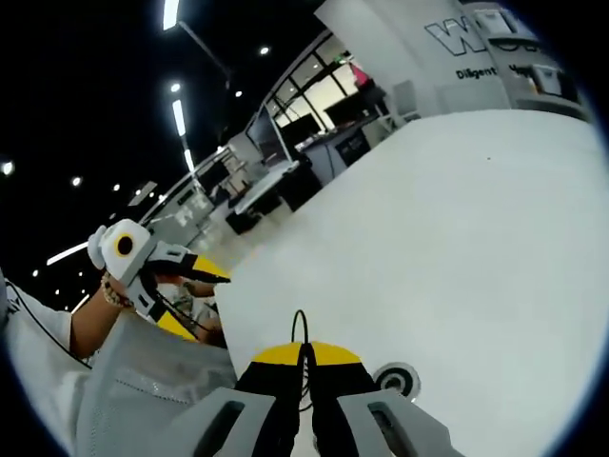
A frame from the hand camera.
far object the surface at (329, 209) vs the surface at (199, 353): the surface at (329, 209)
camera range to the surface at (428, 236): 24 cm
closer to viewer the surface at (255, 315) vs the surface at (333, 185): the surface at (255, 315)
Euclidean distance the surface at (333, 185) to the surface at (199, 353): 56 cm
